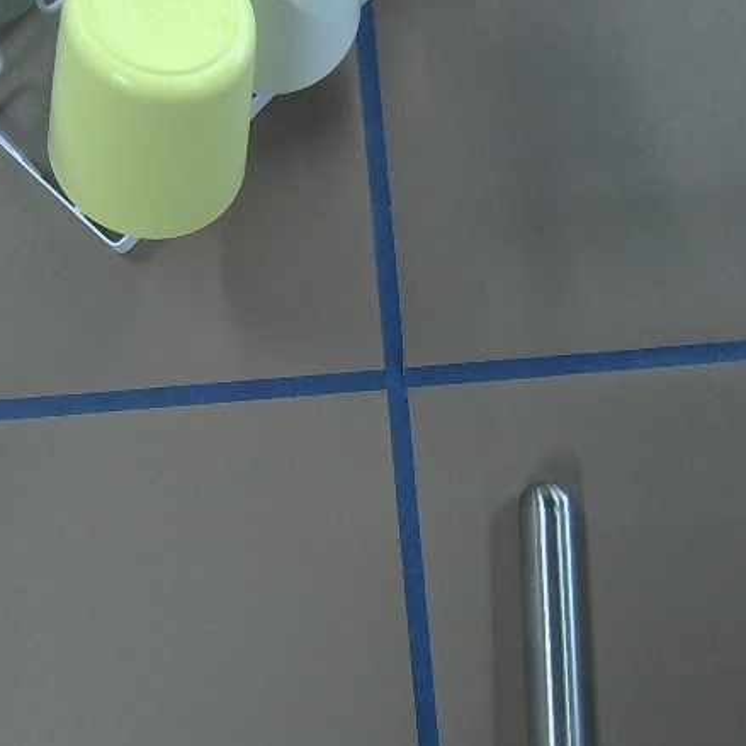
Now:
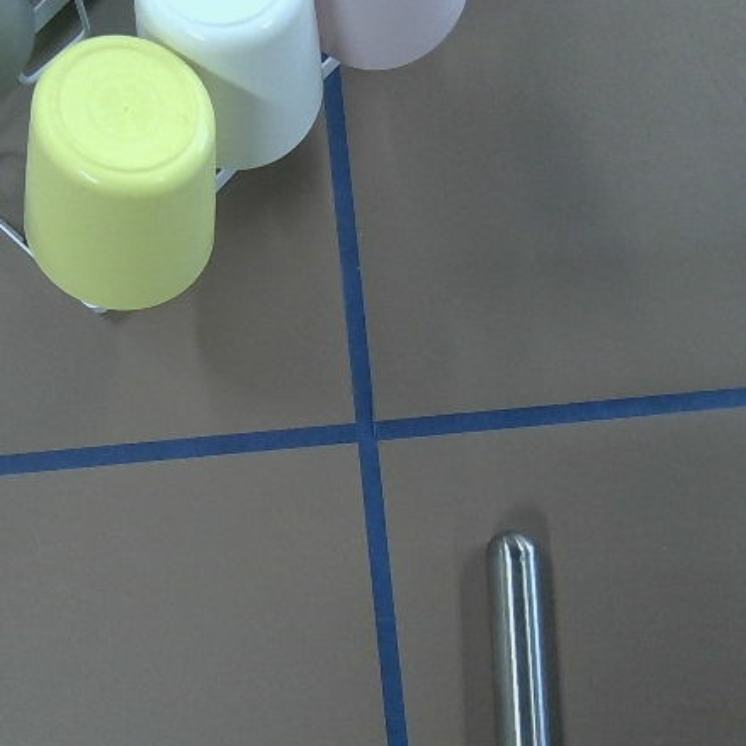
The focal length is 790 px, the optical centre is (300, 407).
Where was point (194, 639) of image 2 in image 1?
[216, 589]
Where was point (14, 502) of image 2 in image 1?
[32, 446]
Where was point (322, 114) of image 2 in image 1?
[355, 46]
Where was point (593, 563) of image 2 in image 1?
[628, 516]
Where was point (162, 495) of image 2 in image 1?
[184, 441]
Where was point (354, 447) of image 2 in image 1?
[382, 394]
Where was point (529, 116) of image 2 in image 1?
[568, 53]
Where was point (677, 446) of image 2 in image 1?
[716, 396]
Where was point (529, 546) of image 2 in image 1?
[563, 496]
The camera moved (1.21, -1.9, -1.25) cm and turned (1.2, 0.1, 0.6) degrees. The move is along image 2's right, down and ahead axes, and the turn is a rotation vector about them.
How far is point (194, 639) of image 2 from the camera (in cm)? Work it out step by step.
Match in image 1: (216, 589)
Lens distortion: small
Without the rotation = (216, 589) rotated by (-1.2, -0.1, -0.6) degrees = (216, 607)
Disparity in y = 607 - 639 = -32 px
Pixels from centre = 607 - 407 = 200 px
Depth = (focal length * move down - pixels from centre * move ahead) / disparity = (790 * (-1.9) - 200 * (-1.25)) / (-32) = (-1501 - (-250)) / (-32) = -1251 / (-32) = 39.1 cm
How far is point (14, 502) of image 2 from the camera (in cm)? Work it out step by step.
Match in image 1: (32, 446)
Lens distortion: small
Without the rotation = (32, 446) rotated by (-1.2, -0.1, -0.6) degrees = (31, 465)
Disparity in y = 465 - 502 = -37 px
Pixels from centre = 465 - 407 = 58 px
Depth = (focal length * move down - pixels from centre * move ahead) / disparity = (790 * (-1.9) - 58 * (-1.25)) / (-37) = (-1501 - (-72.5)) / (-37) = -1428.5 / (-37) = 38.6 cm
